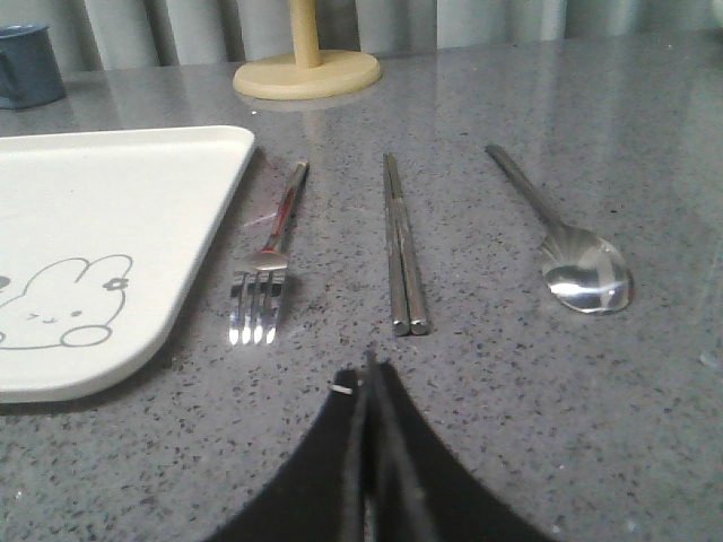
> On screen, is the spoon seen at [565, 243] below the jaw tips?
No.
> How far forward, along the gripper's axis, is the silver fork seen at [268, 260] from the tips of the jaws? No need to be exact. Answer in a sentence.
The fingertips would come level with the silver fork seen at [268, 260] after a forward move of 13 cm.
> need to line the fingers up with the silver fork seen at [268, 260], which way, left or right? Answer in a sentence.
To reach the silver fork seen at [268, 260], the hand has to go left.
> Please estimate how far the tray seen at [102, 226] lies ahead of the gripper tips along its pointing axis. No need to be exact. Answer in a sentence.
Counting only the direction the gripper points, the tray seen at [102, 226] is ahead of the jaw tips by 20 cm.
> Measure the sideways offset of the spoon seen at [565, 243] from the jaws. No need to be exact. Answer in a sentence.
I need to move sideways to line up with the spoon seen at [565, 243], and the move is 10 cm to the right.
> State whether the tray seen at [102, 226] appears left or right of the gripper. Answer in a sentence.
With respect to the fingers, the tray seen at [102, 226] is located on the left.
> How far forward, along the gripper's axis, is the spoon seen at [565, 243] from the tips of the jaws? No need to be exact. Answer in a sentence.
In the pointing direction, the distance still to close between the jaws and the spoon seen at [565, 243] is 16 cm.
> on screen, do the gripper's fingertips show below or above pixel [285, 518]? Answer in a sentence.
In the image, the gripper's fingertips are above pixel [285, 518].
